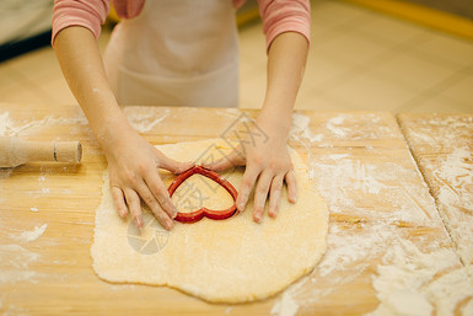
How wide is the red heart-shaped cookie cutter at (204, 210), so I know how far to open the claw?
8.3cm
how long the rolled dough at (214, 241) in real life
26.3cm
the depth at the rolled dough at (214, 241)?
68.0cm
How far does the camera sit from the red heart-shaped cookie cutter at (204, 210)?
70.5cm
